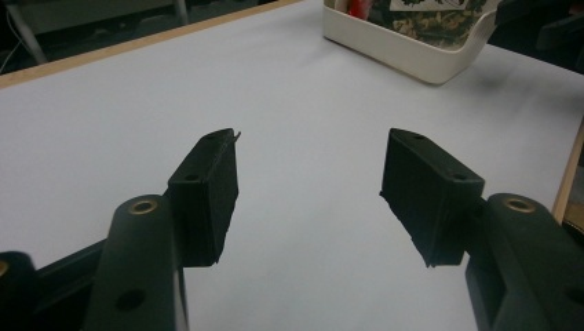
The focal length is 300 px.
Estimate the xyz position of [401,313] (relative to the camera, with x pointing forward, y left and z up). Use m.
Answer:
(0.192, -0.071, -0.095)

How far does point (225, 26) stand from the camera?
0.497 m

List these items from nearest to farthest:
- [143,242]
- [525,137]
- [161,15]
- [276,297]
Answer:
[143,242] → [276,297] → [525,137] → [161,15]

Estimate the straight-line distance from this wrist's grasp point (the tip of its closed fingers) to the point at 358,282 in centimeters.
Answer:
13.4

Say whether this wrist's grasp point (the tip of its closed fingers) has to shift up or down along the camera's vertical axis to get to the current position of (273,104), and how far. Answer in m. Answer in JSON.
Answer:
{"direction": "up", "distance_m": 0.066}

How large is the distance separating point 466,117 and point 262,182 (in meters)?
0.263

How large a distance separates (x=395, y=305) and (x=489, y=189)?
0.157 metres

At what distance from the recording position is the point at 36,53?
4.405 ft

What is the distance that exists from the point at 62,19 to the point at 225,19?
4.463 ft

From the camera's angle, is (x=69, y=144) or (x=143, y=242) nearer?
(x=143, y=242)

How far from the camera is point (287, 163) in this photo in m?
0.279

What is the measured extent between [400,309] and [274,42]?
408 mm

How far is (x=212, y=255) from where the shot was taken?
0.084 meters

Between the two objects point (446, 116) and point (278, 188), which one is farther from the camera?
point (446, 116)

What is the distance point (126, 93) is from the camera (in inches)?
13.41

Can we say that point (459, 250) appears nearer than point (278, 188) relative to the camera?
Yes

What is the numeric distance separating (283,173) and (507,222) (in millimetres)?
212

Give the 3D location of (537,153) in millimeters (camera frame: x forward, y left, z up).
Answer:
(318, -264, 13)

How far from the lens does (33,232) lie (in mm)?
211

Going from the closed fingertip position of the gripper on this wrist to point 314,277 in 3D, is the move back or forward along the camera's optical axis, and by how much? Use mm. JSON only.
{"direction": "forward", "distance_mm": 96}

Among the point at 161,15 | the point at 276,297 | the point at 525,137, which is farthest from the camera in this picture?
the point at 161,15

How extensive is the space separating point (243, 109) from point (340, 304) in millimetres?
225

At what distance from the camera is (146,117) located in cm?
31.3

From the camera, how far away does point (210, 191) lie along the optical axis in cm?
7.9

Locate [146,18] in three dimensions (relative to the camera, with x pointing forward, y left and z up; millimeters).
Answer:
(2034, 996, 1009)

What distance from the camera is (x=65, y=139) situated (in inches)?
11.04

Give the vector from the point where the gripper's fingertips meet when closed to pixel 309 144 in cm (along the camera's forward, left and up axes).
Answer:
(19.3, -1.2, 1.7)
